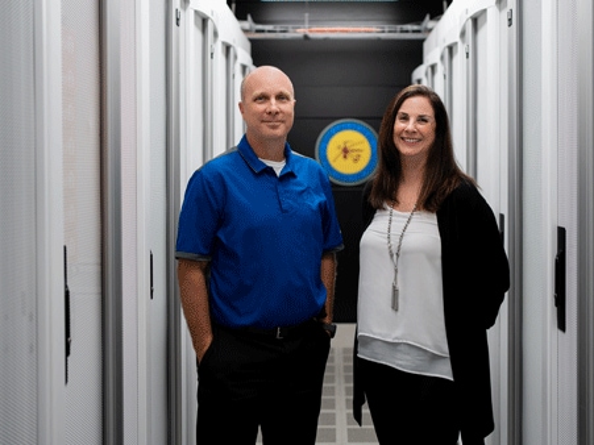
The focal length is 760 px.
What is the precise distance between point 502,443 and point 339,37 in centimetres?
489

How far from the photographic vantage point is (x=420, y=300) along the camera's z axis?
2.32 metres

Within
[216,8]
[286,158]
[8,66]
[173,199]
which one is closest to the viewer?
[8,66]

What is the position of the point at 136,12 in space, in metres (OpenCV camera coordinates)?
(-0.53, -0.70, 2.56)

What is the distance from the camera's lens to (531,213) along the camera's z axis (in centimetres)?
291

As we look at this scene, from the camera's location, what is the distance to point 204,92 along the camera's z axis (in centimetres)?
429

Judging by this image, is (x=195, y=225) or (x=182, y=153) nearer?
(x=195, y=225)

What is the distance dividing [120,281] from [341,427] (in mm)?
2524

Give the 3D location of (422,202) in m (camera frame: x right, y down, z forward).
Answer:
(0.39, -0.06, 2.36)

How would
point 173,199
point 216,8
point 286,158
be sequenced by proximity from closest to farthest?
point 286,158 → point 173,199 → point 216,8

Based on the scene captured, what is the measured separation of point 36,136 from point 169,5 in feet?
5.88

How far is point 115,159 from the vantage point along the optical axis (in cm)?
236

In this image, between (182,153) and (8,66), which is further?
(182,153)

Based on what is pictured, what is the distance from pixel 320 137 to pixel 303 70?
702 millimetres

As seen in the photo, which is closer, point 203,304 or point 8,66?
point 8,66

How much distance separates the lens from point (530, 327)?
298 cm

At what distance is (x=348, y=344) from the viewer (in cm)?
701

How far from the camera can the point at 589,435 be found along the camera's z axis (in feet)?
7.08

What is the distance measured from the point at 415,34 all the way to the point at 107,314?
5.72 m

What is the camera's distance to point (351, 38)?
301 inches

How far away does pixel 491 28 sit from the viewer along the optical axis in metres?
3.45

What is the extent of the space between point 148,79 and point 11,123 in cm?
128

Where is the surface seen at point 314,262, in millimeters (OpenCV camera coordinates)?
(59, 138, 2615)
